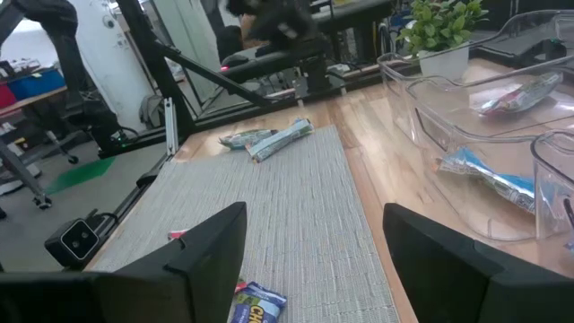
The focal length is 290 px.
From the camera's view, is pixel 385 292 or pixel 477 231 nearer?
pixel 385 292

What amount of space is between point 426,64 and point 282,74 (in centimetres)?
38.3

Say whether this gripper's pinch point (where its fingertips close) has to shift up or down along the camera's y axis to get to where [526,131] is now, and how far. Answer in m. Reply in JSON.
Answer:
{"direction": "up", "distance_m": 0.059}

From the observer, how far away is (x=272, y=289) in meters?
0.274

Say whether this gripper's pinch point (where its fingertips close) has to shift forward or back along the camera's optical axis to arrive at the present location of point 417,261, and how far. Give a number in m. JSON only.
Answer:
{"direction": "back", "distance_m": 0.026}

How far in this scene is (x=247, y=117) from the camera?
74.8 centimetres

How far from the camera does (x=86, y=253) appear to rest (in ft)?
1.311

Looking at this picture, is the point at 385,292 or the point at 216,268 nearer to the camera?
the point at 216,268

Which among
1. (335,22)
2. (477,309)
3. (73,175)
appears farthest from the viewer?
(73,175)

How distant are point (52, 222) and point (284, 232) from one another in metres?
3.018

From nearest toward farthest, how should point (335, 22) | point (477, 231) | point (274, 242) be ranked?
point (477, 231), point (274, 242), point (335, 22)

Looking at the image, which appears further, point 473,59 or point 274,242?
point 473,59

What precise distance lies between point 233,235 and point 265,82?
776mm

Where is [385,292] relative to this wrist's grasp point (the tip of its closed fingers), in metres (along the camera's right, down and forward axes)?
(0.069, 0.088, 0.130)

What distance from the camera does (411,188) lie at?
0.341 metres

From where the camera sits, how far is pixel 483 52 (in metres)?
0.632

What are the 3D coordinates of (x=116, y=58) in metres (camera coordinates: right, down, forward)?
(-2.056, -1.245, 3.455)

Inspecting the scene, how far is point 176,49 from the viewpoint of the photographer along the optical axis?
0.674 metres

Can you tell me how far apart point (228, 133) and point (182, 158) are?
0.402 ft

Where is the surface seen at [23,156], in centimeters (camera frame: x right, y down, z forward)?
(-299.5, -7.3, 327.0)

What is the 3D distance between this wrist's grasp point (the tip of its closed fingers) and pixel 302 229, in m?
0.232

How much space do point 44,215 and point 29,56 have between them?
2.048 meters

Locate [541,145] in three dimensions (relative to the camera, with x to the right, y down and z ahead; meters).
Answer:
(0.163, -0.011, 0.186)

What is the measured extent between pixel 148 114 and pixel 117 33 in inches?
40.01

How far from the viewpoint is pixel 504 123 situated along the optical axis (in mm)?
386

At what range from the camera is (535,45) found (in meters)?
0.523

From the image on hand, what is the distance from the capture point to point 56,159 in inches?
159.60
